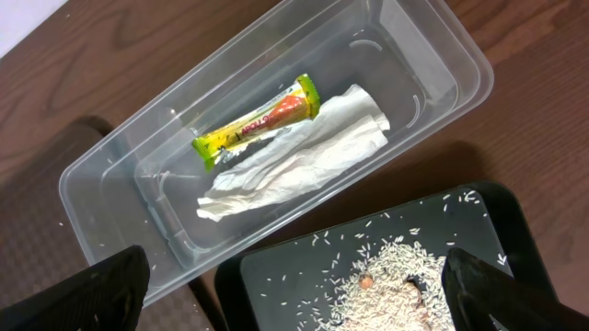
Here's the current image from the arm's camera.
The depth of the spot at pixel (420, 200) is 11.0 in.
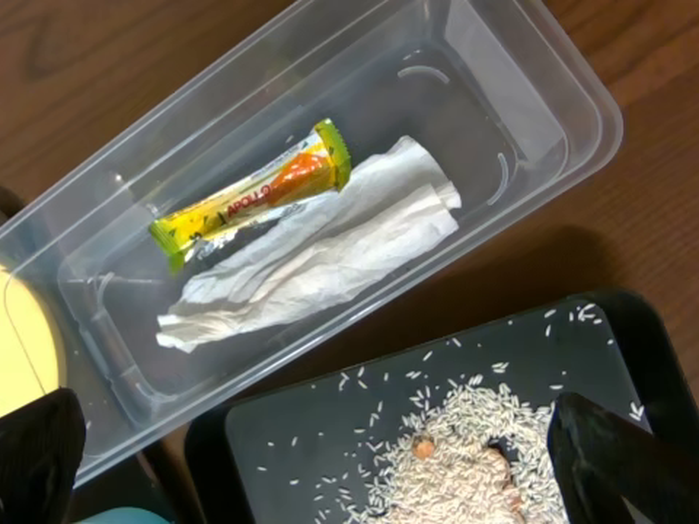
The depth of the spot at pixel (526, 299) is 11.6 in.
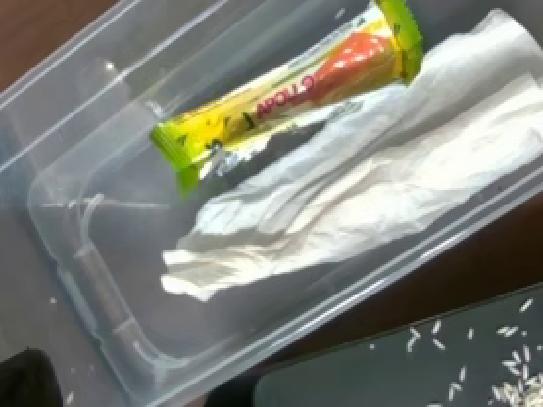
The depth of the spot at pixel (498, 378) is 11.2 in.
